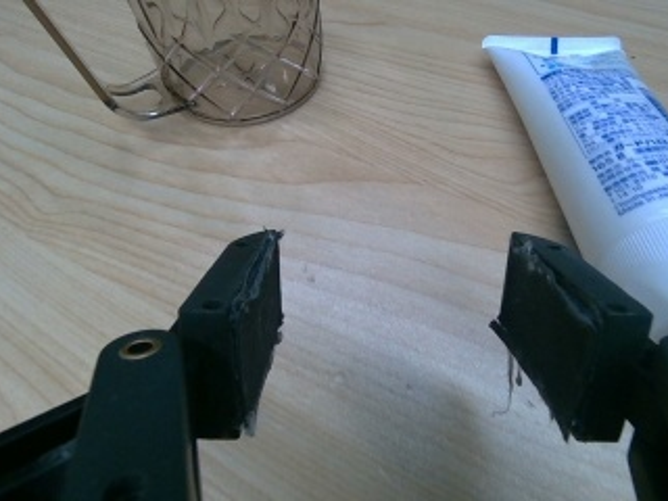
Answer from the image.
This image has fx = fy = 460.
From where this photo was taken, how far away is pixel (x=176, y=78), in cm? 18.1 cm
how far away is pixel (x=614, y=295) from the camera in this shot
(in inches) 2.7 in
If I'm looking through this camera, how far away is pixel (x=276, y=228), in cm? 16.3 cm
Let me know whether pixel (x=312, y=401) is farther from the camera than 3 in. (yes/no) Yes
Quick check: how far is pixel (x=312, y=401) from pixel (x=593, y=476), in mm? 75 mm
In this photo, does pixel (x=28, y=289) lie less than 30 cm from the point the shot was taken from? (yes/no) Yes
